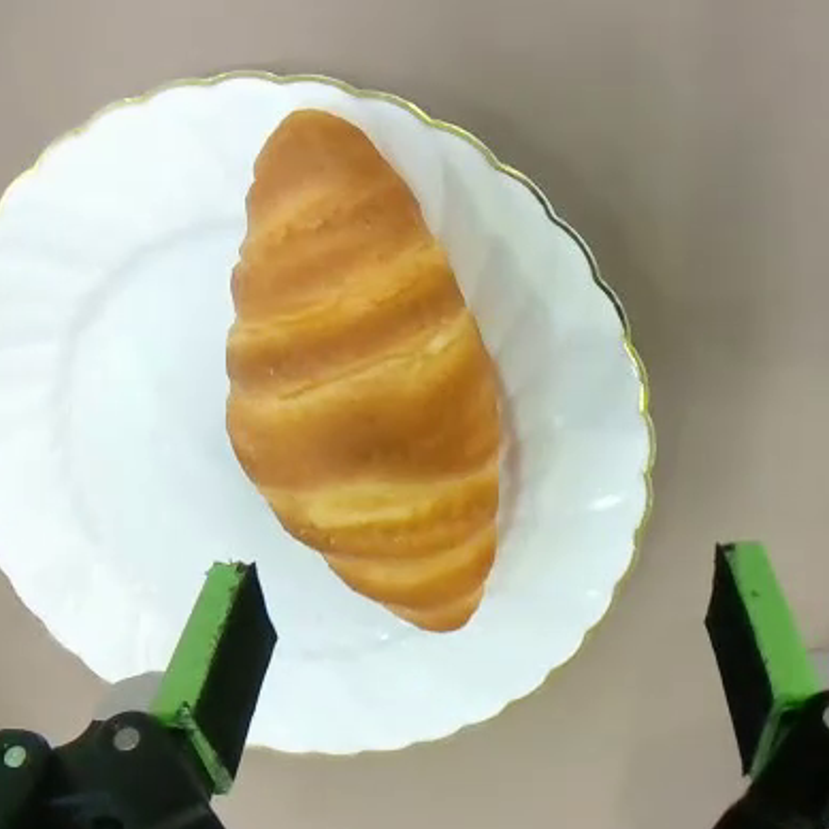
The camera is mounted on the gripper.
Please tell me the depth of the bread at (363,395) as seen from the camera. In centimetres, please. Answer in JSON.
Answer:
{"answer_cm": 17.1}
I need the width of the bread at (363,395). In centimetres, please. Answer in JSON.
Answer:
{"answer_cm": 6.7}
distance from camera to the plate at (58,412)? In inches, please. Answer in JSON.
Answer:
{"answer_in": 8.8}
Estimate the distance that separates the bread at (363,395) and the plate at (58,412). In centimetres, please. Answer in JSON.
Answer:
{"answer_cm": 12.0}
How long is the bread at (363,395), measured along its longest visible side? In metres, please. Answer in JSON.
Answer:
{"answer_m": 0.119}
